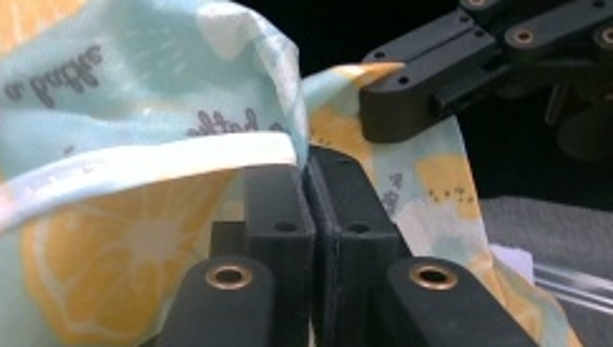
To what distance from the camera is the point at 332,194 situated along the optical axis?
96mm

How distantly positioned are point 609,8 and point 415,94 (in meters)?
0.064

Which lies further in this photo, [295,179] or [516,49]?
[516,49]

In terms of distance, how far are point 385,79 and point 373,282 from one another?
98mm

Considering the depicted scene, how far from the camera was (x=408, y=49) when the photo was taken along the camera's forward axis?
0.177 m

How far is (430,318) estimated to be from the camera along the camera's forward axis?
0.068 metres

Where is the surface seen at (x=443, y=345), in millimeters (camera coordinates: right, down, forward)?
(16, 20, 63)

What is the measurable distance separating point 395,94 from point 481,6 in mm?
46

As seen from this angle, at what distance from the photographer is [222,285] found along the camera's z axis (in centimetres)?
7.5

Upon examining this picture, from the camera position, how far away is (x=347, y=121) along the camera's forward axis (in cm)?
17.1

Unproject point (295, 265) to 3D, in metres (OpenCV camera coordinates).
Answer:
(-0.002, 0.014, 0.083)

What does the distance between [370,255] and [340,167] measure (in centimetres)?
3.1

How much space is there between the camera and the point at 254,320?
67 mm

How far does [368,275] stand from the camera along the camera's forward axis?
8.4 cm

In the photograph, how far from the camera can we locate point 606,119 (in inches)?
9.42

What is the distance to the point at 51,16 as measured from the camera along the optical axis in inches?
5.21

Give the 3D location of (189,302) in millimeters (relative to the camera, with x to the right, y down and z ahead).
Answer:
(-15, 17, 70)

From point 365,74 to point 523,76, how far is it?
1.94 inches
